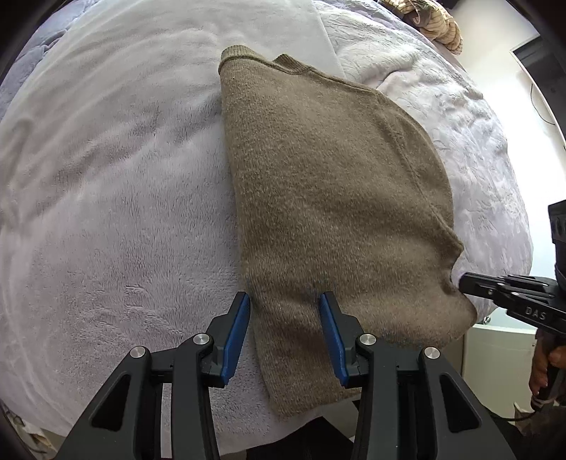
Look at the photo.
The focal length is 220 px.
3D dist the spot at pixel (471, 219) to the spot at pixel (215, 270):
35.1 centimeters
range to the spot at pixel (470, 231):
23.2 centimeters
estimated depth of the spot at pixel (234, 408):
11.9 centimeters
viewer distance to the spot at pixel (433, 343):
14.4 centimeters
